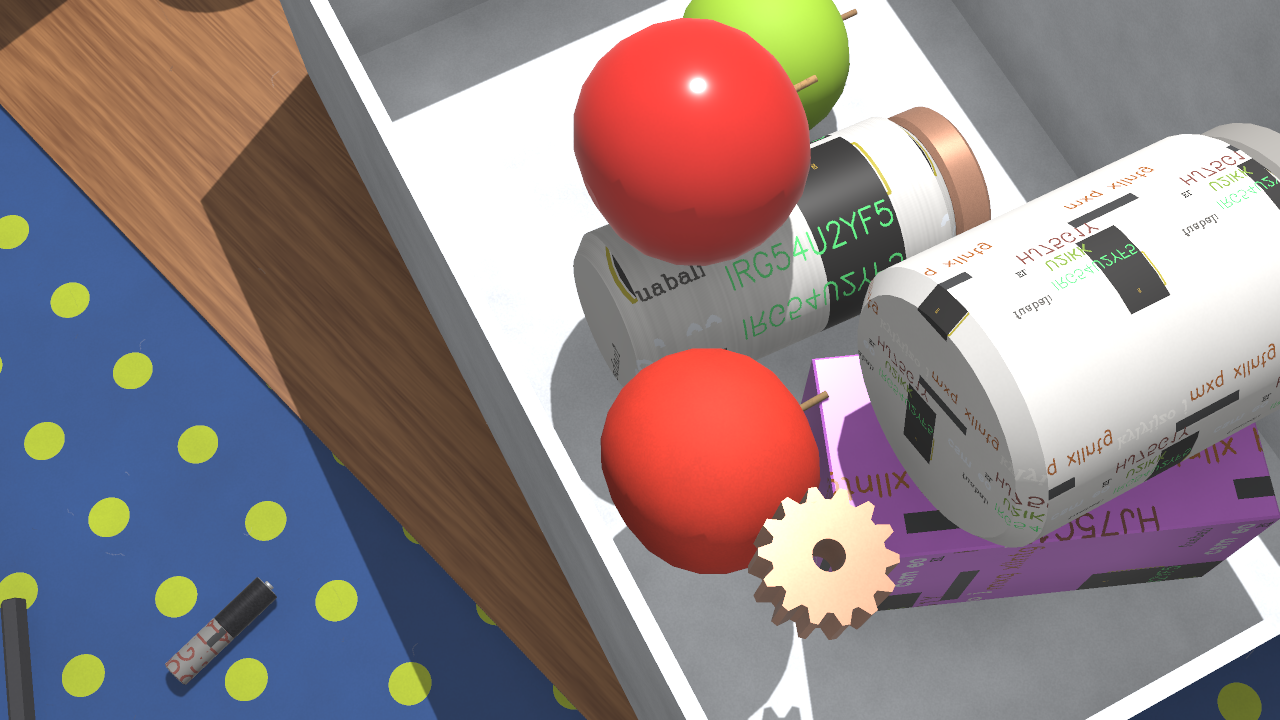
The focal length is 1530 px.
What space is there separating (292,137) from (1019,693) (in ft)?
1.175

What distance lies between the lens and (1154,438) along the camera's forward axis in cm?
41.6

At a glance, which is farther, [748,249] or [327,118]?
[327,118]

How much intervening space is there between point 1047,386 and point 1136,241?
52 mm

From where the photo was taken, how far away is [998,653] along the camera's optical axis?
54.4cm

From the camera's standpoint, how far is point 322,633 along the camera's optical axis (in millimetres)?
556

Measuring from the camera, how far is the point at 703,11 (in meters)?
0.576

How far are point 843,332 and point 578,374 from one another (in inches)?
4.08

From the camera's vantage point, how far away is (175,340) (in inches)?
23.61

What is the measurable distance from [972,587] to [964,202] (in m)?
0.137

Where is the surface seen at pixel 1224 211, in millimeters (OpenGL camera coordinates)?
(161, 41, -422)

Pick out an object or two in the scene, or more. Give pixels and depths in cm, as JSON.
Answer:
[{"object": "gear", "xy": [830, 541], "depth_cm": 44.9}]

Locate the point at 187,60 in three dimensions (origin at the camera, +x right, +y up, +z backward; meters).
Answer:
(-0.190, 0.126, -0.645)

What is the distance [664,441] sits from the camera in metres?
0.464

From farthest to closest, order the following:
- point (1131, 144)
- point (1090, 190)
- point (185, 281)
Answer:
point (185, 281)
point (1131, 144)
point (1090, 190)

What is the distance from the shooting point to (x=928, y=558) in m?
0.484

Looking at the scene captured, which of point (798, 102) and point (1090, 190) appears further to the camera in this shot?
point (798, 102)

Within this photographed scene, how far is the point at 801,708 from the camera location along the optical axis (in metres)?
0.538
